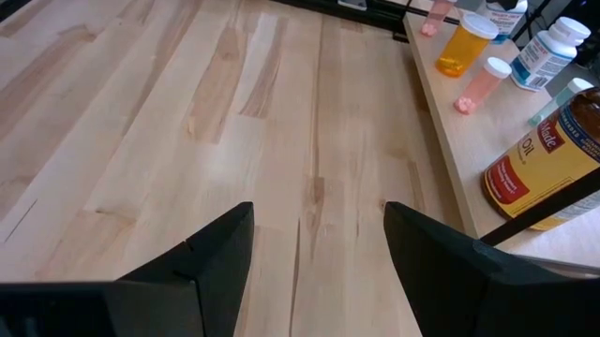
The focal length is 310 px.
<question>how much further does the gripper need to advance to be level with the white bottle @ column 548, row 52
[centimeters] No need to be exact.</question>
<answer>31</answer>
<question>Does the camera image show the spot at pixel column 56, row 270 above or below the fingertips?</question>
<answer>below</answer>
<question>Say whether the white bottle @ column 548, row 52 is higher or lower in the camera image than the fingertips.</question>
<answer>higher</answer>
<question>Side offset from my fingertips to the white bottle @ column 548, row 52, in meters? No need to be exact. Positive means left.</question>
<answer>-0.30</answer>
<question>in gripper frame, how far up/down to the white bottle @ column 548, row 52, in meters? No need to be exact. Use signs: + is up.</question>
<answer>0.06</answer>
